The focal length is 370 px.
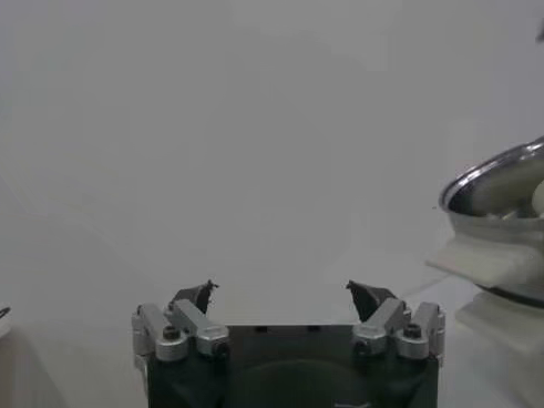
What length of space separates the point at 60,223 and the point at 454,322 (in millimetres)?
640

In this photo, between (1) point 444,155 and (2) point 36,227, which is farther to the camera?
(1) point 444,155

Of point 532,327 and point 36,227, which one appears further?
point 36,227

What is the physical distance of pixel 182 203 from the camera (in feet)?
2.00

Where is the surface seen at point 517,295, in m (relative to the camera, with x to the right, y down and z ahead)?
(0.185, 0.069, 0.277)

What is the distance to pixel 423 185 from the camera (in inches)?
25.82

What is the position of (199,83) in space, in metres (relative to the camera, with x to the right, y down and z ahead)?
(-0.117, -0.194, 0.585)

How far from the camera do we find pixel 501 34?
626 millimetres

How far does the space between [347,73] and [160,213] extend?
1.280ft

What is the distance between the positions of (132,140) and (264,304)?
1.186 feet

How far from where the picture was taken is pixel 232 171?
0.61 metres

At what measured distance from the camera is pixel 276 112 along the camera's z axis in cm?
60.6

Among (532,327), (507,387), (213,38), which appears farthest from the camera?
(213,38)

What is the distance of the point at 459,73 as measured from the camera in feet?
2.07

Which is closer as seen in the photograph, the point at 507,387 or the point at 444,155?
the point at 507,387

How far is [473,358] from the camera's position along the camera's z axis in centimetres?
46.0

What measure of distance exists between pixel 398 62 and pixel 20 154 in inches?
25.03

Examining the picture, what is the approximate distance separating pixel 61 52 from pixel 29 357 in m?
0.52

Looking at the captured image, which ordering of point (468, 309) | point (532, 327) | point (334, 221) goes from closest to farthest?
point (532, 327)
point (468, 309)
point (334, 221)

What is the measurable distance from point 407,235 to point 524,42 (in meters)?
0.38

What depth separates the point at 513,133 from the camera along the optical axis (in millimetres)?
657

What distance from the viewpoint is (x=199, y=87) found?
58.5cm

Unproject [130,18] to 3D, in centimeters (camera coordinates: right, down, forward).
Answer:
(-22.1, -28.8, 55.7)
